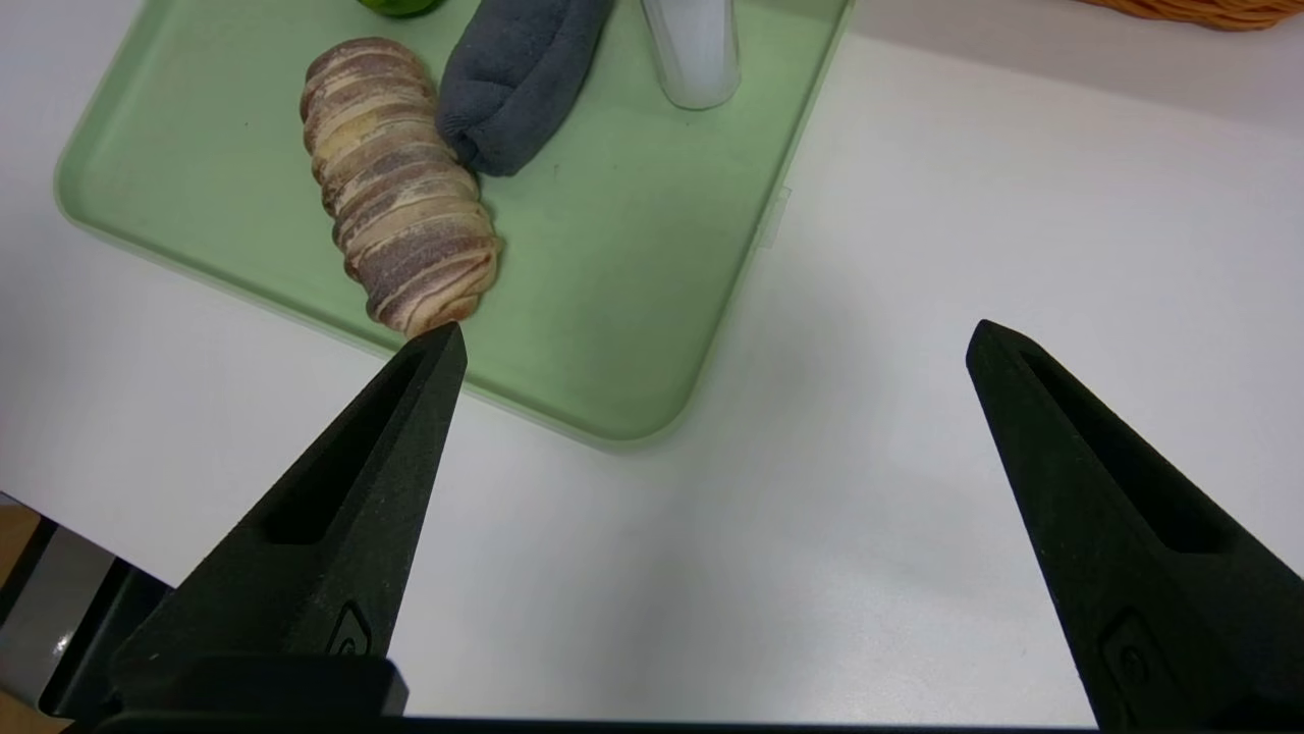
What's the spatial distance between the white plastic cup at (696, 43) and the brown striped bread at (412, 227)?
Around 142 millimeters.

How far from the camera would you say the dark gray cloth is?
Around 285 millimeters.

